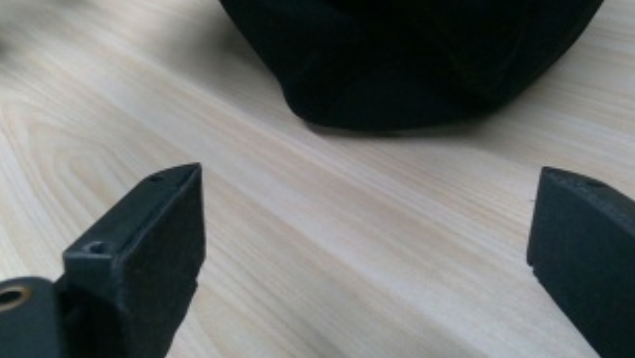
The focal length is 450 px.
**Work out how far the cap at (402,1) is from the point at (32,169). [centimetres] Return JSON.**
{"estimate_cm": 19.8}

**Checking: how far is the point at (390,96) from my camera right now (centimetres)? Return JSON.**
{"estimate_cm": 17.7}

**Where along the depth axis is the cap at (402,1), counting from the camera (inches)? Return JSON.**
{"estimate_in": 5.5}

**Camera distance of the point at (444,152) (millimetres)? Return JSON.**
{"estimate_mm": 175}

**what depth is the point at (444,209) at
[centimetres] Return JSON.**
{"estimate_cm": 15.9}

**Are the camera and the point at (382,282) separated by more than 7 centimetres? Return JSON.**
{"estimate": true}

